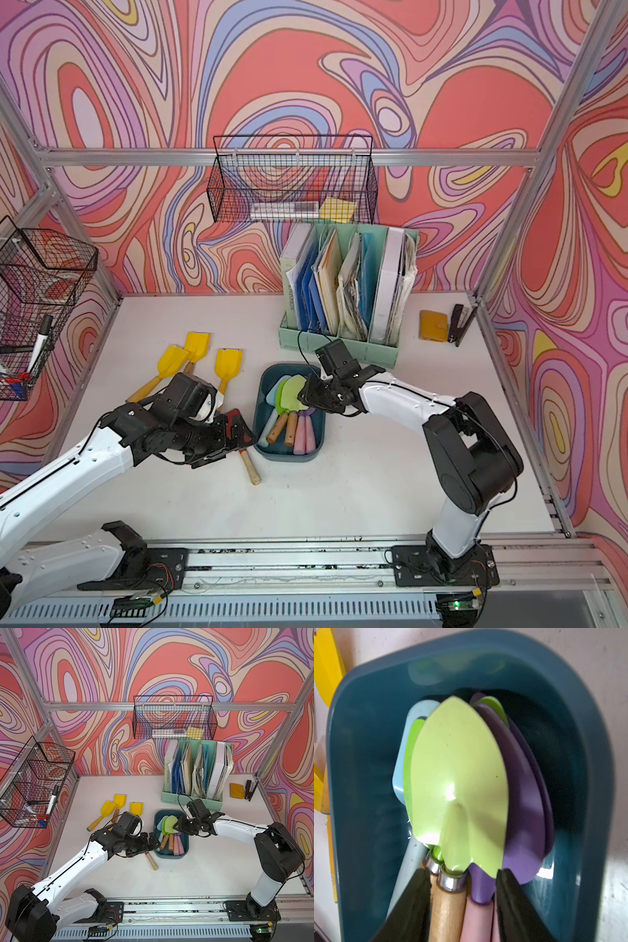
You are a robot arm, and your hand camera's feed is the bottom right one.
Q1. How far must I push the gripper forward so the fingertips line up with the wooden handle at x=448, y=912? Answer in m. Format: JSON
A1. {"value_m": 0.006}

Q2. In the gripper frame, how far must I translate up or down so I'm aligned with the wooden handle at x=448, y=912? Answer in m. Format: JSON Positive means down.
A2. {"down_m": 0.036}

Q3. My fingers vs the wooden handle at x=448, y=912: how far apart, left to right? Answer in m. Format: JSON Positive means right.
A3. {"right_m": -0.012}

